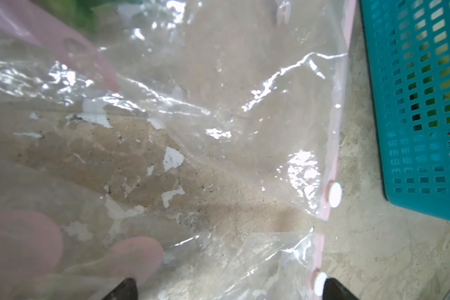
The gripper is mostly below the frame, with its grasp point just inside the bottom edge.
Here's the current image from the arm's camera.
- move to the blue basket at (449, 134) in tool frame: right by 21 cm; up by 3 cm; forward by 12 cm
